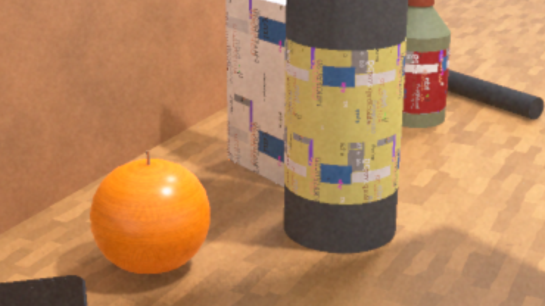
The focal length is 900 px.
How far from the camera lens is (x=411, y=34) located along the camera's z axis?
0.90 m

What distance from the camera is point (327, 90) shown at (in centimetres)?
62.7

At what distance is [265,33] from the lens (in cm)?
75.4

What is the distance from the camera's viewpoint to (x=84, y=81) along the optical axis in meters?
0.76

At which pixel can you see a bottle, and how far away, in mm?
(424,62), 903 mm

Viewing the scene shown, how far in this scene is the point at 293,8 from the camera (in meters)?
0.63

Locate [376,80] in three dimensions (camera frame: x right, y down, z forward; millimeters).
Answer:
(73, -51, 626)

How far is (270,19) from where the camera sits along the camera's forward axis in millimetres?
745

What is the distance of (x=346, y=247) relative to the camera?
669 mm

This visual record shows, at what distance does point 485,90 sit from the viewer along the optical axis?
98.6cm
